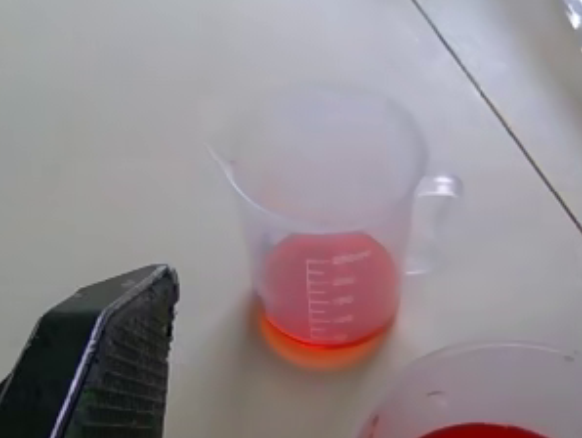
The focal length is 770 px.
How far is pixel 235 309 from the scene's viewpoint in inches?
13.32

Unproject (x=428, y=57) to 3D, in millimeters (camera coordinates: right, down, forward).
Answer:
(78, -91, 440)

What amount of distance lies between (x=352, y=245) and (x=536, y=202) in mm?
141

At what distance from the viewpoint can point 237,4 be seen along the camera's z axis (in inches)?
18.80

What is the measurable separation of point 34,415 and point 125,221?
0.312m

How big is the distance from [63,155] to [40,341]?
1.120 feet

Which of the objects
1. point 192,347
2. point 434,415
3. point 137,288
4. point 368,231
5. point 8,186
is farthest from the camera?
point 8,186

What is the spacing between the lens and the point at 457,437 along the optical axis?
0.756 feet

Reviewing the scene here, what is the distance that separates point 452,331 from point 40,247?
0.191 m

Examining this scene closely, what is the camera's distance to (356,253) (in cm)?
27.4

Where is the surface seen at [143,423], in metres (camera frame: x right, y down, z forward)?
(-0.016, 0.022, 0.082)

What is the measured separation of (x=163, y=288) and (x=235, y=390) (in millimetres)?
225

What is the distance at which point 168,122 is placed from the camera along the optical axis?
16.21 inches

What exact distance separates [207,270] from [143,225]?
0.041 metres

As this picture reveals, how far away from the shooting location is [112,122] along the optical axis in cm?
41.2

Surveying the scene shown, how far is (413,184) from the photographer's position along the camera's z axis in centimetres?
26.7

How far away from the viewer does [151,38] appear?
459 millimetres

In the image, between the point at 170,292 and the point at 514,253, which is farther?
the point at 514,253

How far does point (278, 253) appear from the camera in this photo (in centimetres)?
28.0

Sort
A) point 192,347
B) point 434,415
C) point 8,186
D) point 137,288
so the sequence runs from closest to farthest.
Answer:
1. point 137,288
2. point 434,415
3. point 192,347
4. point 8,186

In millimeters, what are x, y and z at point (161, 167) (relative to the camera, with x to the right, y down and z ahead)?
(-65, -26, 391)

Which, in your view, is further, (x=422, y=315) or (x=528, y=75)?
(x=528, y=75)

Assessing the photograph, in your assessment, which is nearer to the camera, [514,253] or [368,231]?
[368,231]
